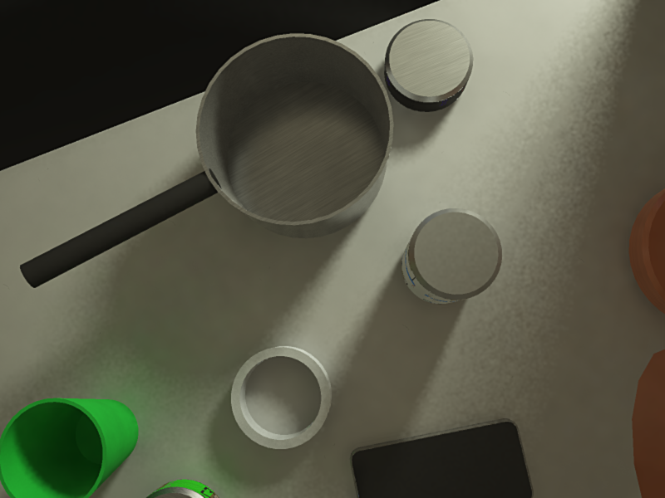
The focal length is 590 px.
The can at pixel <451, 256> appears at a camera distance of 47 centimeters.
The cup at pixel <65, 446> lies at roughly 55 centimeters from the camera.
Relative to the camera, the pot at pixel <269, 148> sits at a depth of 60 centimeters.
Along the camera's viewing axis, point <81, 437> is 57 centimeters out.
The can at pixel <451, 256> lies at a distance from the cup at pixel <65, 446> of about 40 centimeters.
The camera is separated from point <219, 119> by 56 centimeters.
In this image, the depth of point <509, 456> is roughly 54 centimeters.
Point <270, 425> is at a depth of 56 centimeters.
